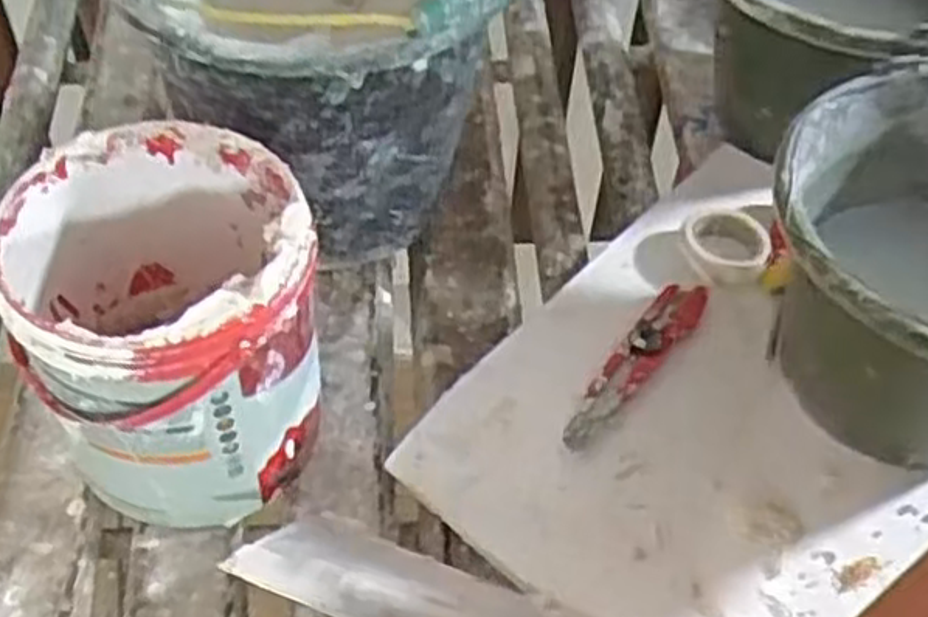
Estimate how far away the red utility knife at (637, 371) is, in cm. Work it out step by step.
Opposite edges: (701, 285), (569, 449)
Real size across the line of sight: about 14.9 cm
Size in pixels = sqrt((701 - 569)^2 + (449 - 285)^2) = 211 px
Focal length: about 1070 px
Depth = focal length * real size / size in pixels = 1070 * 14.9 / 211 = 75.6 cm
